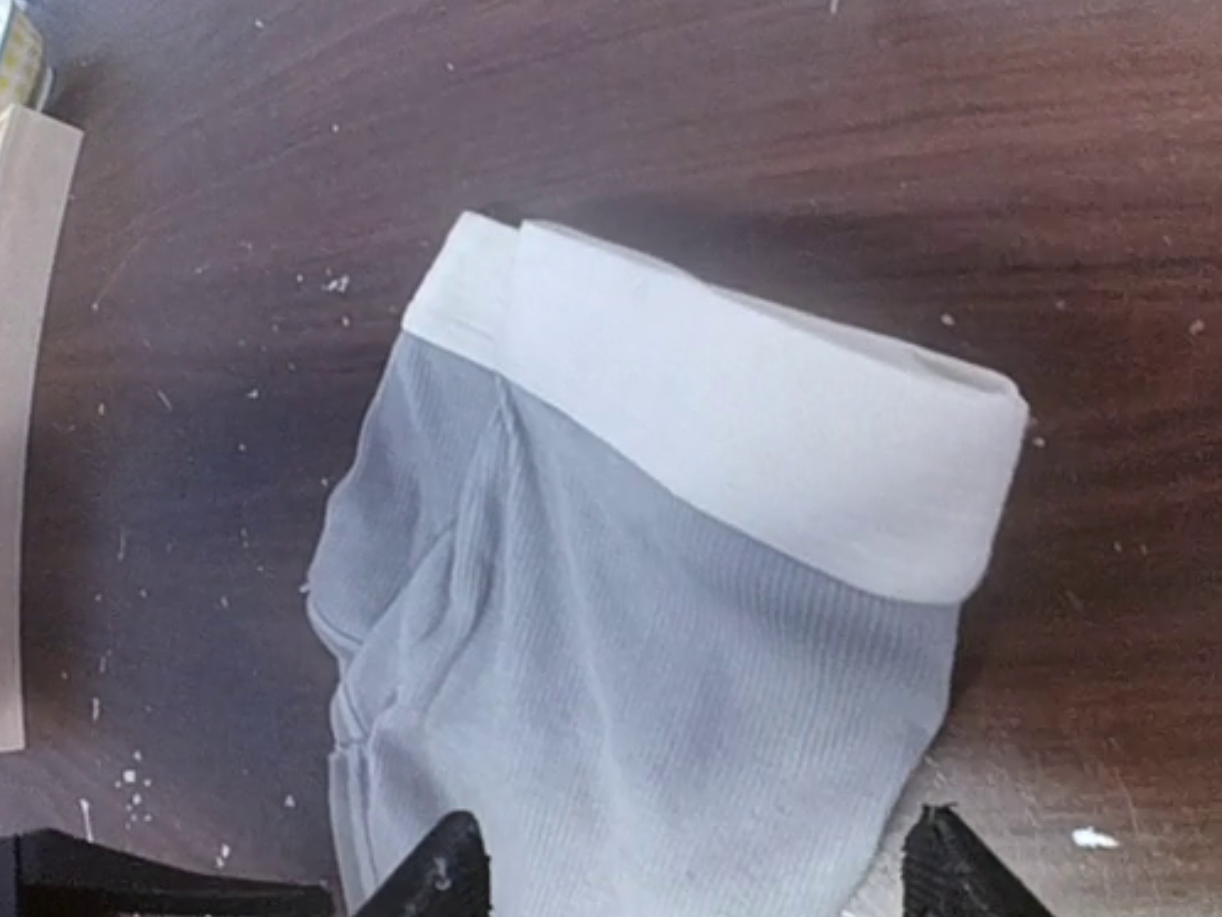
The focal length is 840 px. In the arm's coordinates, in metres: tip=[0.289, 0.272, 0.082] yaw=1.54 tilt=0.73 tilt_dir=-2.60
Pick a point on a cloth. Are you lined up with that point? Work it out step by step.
Cloth: at (657, 534)
Spot straight below the gripper: (827, 758)
Gap right in the image ≈ -0.029 m
Gap up in the image ≈ 0.042 m
Image right, in the arm's axes = (cos(yaw), sin(yaw)) = (cos(1.54), sin(1.54)) = (0.031, 1.000)
Image up, in the arm's axes = (-sin(yaw), cos(yaw)) = (-1.000, 0.031)
Move = gap right × image right + gap up × image up = -0.029 × (0.031, 1.000) + 0.042 × (-1.000, 0.031) = (-0.043, -0.028) m
New position = tip + move = (0.289, 0.272) + (-0.043, -0.028) = (0.246, 0.244) m
Length of the move = √((-0.043)² + (-0.028)²) = 0.051 m
Lined up (within 0.02 m)? 0.051 ≥ 0.02, so no
